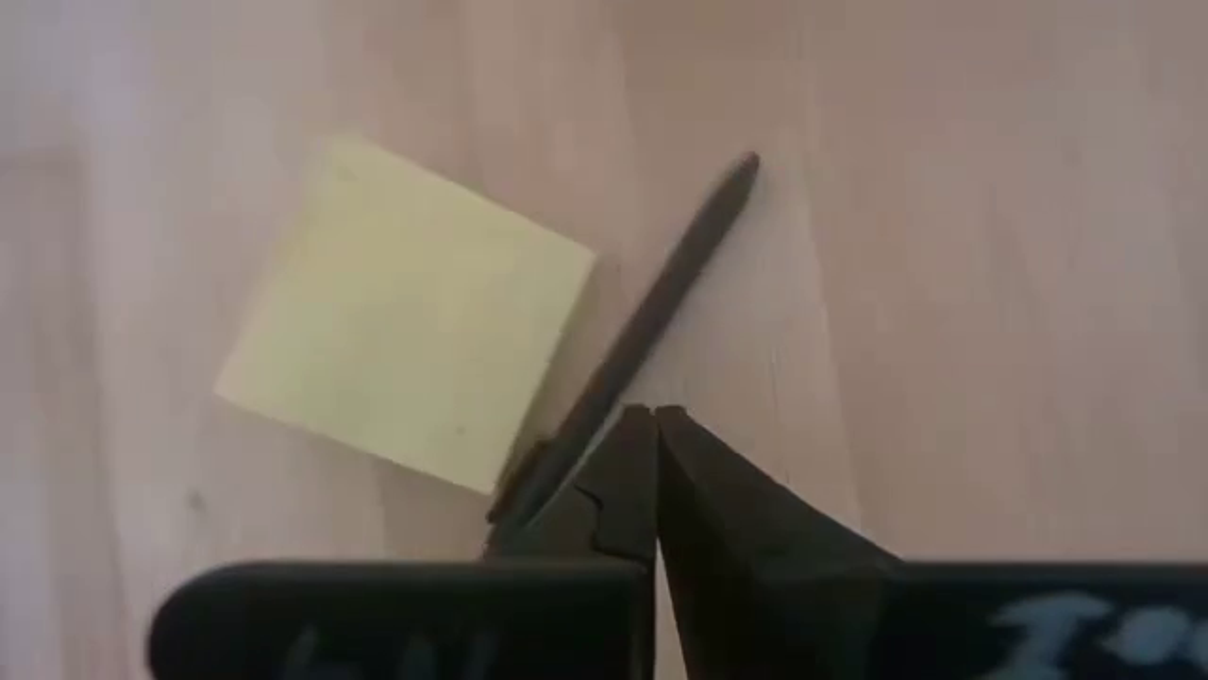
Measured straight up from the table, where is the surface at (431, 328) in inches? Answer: It's 0.9 inches up.
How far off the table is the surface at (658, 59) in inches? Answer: It's 0.0 inches up.
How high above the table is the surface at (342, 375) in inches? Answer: It's 1.2 inches up.
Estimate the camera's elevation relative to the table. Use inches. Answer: The camera is at 7.1 inches.
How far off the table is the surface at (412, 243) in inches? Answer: Its height is 1.1 inches.
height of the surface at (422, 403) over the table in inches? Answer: It's 0.9 inches up.
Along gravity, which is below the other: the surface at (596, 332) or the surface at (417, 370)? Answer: It's the surface at (596, 332).
